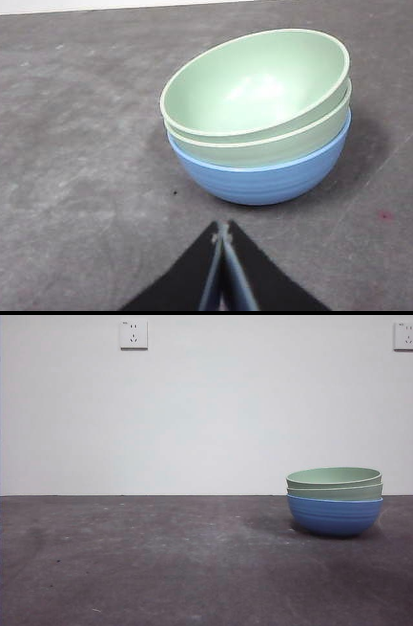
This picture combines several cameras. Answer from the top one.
Can you tell how far the surface at 340,310 is from the camera? Give it in centimetres. Number only.
Answer: 24.0
Can you tell how far the surface at 77,137 is from the camera? Give it in centimetres. Number only.
Answer: 45.5
Can you tell how far the top green bowl located at 255,85 is from the camera? Give it in centimetres. Number only.
Answer: 37.2
Can you tell how far the surface at 267,47 is from the camera? Give it in centimetres. Number only.
Answer: 34.8
Can you tell how far the surface at 261,12 is from the camera? Give it in centimetres. Number only.
Answer: 68.7
Can you tell how far the surface at 314,291 is from the camera? Give it in centimetres. Number only.
Answer: 25.3
